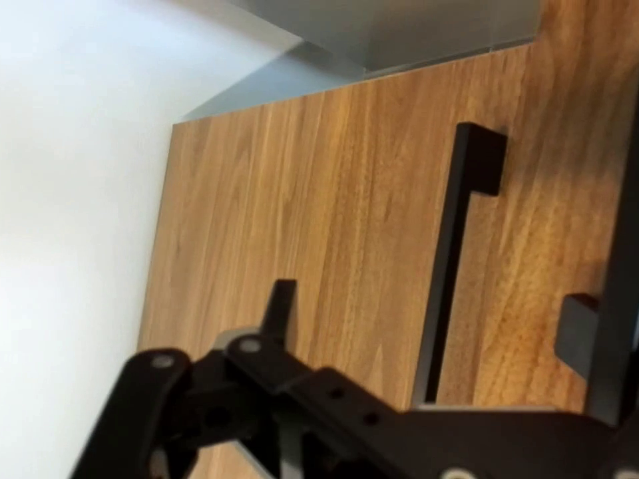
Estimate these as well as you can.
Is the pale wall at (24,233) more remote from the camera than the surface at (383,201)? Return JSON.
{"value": true}

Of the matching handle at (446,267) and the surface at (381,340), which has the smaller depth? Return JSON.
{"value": "matching handle at (446,267)"}

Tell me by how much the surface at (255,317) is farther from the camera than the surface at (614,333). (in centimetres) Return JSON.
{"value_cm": 34.4}

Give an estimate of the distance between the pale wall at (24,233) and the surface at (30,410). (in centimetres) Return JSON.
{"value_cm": 24.9}

